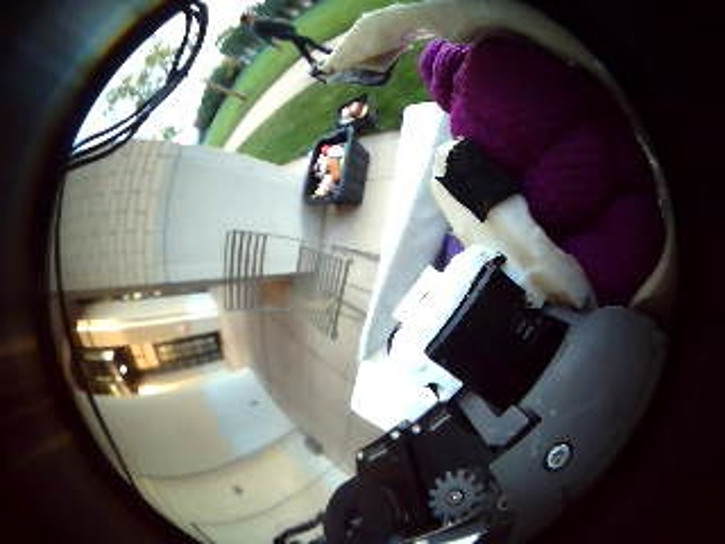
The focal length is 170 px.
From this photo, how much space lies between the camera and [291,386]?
2074mm

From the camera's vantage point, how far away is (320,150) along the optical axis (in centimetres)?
117.5

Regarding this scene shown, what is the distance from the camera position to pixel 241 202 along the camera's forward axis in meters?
0.92

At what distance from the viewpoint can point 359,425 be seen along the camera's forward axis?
136.4cm

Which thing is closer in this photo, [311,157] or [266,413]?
[311,157]

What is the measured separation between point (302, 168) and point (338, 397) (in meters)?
2.46

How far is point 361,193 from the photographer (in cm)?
121.4

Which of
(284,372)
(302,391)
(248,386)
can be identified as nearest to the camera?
(302,391)

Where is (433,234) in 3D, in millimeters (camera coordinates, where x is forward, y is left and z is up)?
(169, -75, 34)

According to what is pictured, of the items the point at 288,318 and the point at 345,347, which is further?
the point at 288,318

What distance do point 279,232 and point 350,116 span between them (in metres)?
1.17

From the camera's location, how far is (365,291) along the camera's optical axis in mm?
1267

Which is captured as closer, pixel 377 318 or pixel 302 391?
pixel 377 318

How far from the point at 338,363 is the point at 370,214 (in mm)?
1344

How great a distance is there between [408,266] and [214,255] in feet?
3.79

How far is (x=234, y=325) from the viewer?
357.2cm

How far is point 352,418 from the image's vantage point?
1415 millimetres

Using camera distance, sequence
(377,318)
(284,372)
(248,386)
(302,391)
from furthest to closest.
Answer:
(248,386) → (284,372) → (302,391) → (377,318)

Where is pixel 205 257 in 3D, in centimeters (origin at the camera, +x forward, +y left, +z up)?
(79.1, 92.0, 6.1)

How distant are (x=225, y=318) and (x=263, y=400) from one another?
286.7 cm

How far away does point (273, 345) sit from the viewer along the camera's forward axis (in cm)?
227.9

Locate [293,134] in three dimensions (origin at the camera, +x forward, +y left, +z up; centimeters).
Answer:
(180.5, 88.6, 173.8)

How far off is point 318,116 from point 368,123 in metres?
0.86
